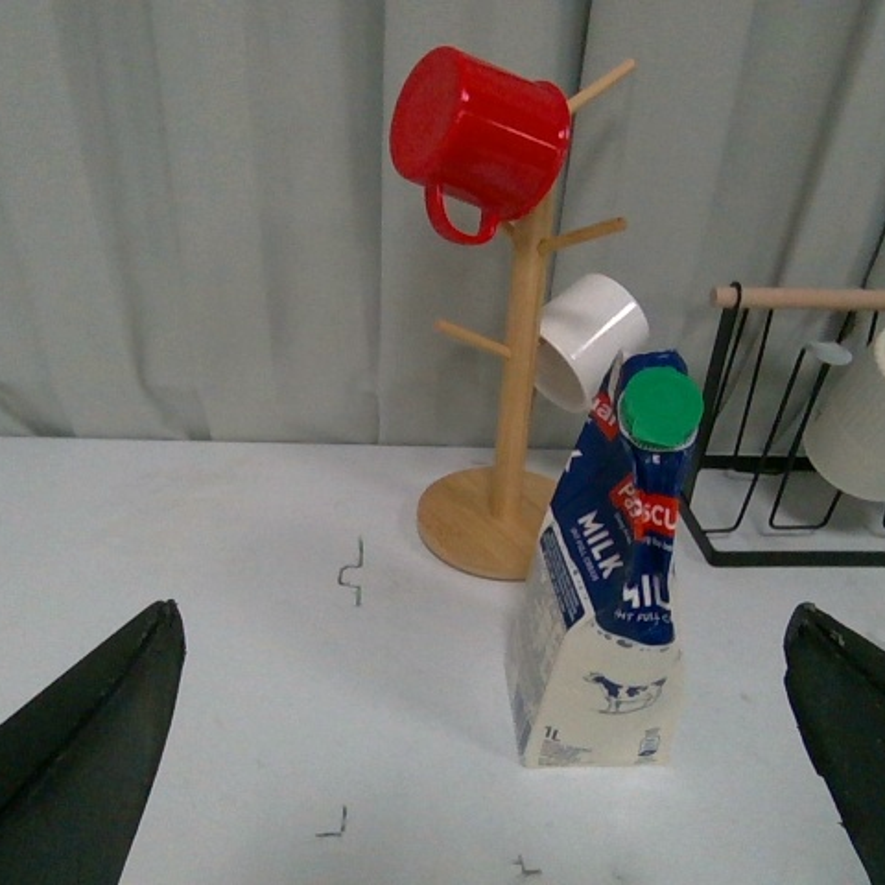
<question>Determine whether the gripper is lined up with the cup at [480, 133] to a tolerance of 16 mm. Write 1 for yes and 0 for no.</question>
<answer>0</answer>
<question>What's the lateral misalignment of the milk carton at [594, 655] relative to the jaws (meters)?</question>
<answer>right by 0.073 m</answer>
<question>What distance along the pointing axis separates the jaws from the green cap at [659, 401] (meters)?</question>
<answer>~0.175 m</answer>
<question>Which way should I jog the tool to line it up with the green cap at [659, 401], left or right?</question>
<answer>right</answer>
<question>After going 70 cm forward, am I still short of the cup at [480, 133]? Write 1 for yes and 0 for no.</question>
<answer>0</answer>
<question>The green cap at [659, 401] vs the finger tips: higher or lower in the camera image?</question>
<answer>higher</answer>
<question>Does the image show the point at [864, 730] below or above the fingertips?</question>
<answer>below</answer>
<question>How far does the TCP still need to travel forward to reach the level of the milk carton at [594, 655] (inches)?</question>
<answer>~6.0 in</answer>
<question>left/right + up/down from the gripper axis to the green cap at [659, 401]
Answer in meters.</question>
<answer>right by 0.088 m, down by 0.053 m</answer>
